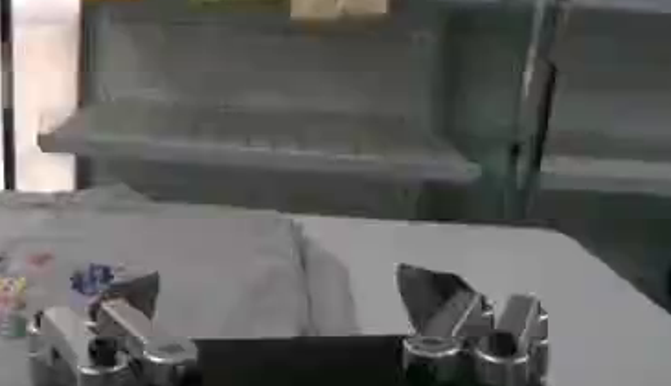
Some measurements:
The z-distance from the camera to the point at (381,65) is 156.8 centimetres.
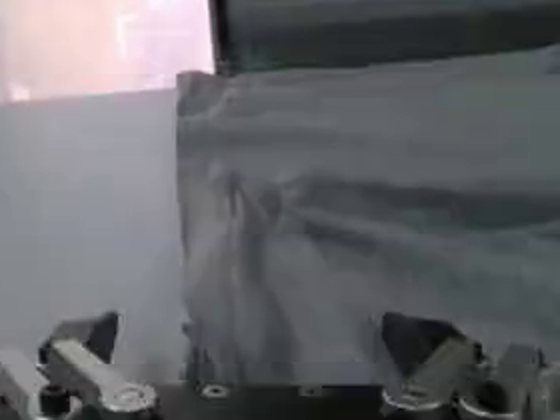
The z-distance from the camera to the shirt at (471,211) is 31.1 centimetres.
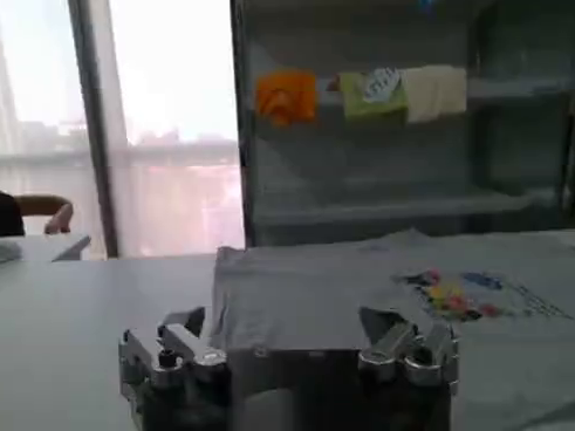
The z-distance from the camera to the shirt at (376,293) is 51.5 centimetres.
